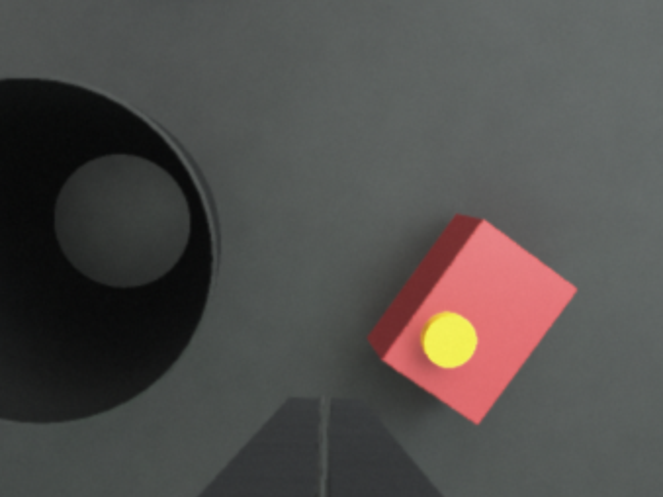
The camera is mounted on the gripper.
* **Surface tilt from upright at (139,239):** 90°
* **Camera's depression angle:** 81°
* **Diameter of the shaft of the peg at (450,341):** 2.1cm
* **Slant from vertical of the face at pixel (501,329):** 90°
